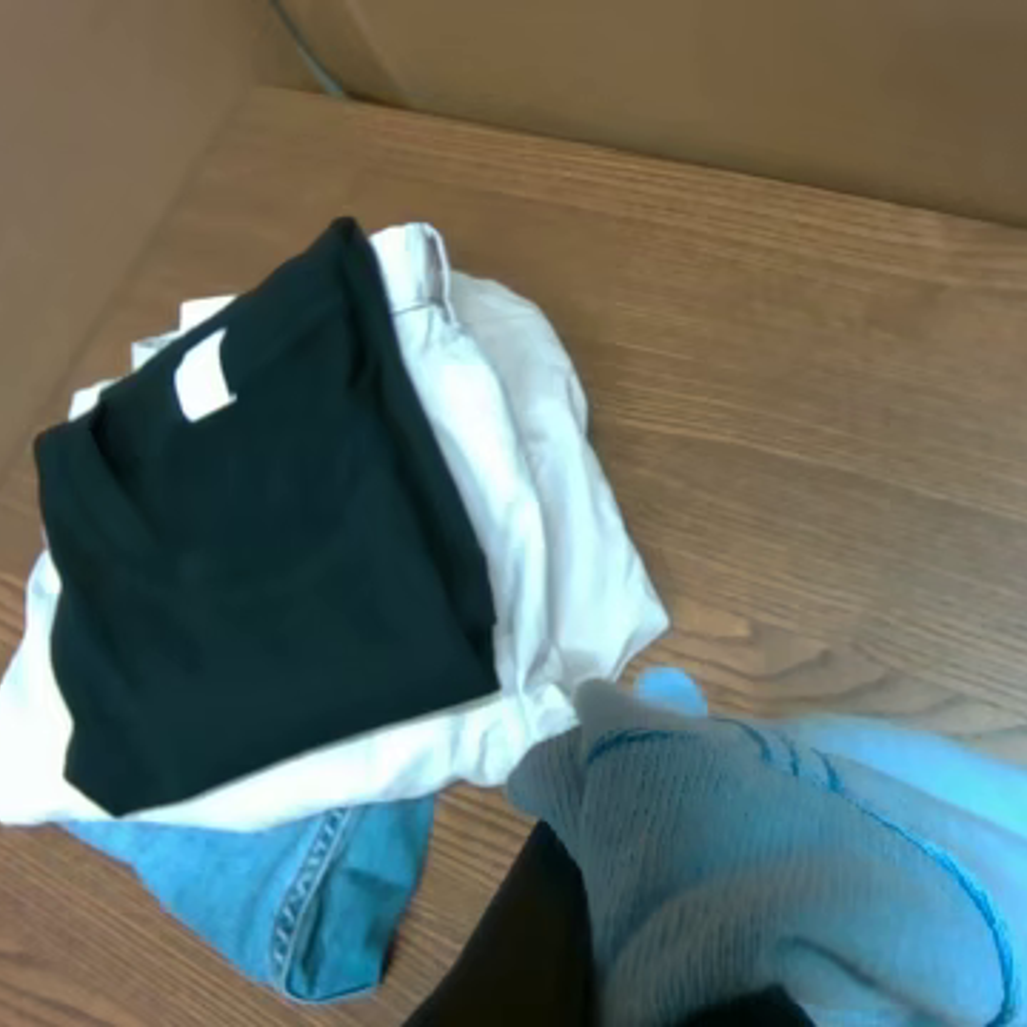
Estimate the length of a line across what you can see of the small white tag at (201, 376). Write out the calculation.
Physical size ≈ 3.2 cm
Edges: (197, 343), (207, 414)
Size in the image = sqrt((207 - 197)^2 + (414 - 343)^2) = 72 px
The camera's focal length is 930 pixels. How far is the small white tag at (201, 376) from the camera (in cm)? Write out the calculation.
Distance = focal length * physical size / size in the image = 930 * 3.2 / 72 = 41.3 cm
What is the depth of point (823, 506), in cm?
46.4
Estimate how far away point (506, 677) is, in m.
0.395
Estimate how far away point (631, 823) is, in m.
0.084
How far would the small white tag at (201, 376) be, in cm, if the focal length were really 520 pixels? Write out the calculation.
Distance = focal length * physical size / size in the image = 520 * 3.2 / 72 = 23.1 cm
